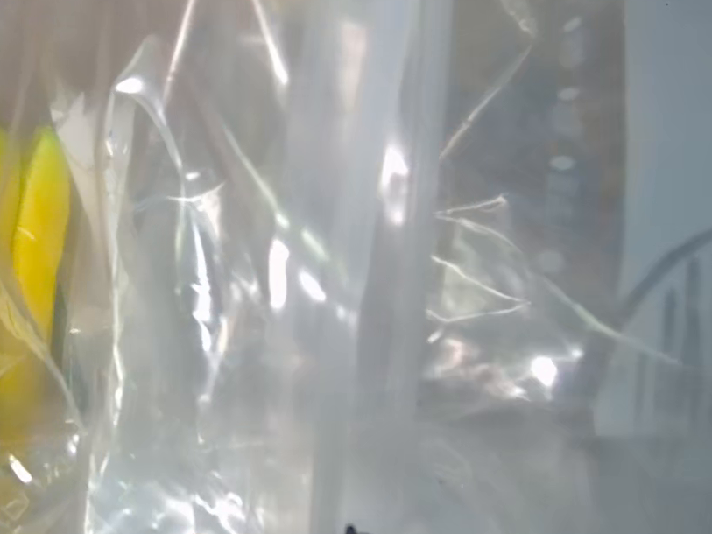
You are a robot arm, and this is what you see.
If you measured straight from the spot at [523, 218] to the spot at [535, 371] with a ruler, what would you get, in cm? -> about 5.0 cm
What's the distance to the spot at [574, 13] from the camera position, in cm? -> about 23.5 cm
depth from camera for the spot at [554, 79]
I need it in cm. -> about 23.6 cm
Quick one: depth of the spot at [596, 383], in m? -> about 0.232 m
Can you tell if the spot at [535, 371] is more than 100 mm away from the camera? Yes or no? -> yes
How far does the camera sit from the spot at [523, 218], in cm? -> about 23.9 cm
